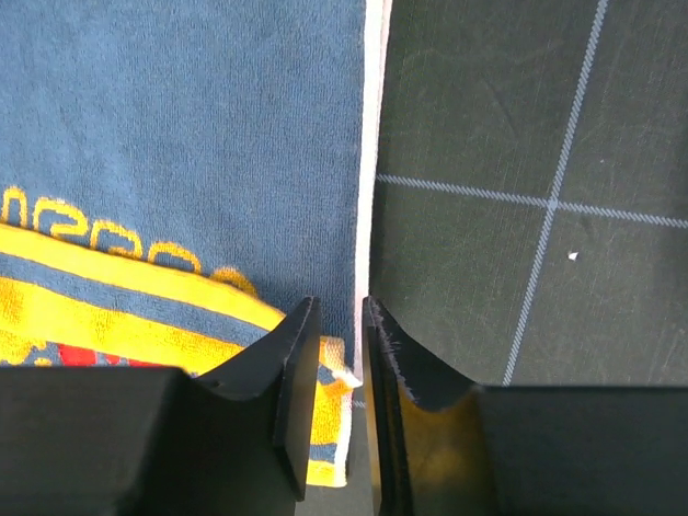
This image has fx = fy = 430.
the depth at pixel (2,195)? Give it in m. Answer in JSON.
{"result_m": 0.21}

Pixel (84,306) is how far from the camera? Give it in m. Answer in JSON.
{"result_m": 0.21}

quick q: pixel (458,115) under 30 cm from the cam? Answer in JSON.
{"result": true}

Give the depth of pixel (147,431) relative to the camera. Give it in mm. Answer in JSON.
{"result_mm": 33}

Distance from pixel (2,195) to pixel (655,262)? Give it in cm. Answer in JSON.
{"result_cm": 30}

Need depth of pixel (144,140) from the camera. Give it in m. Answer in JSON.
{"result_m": 0.20}

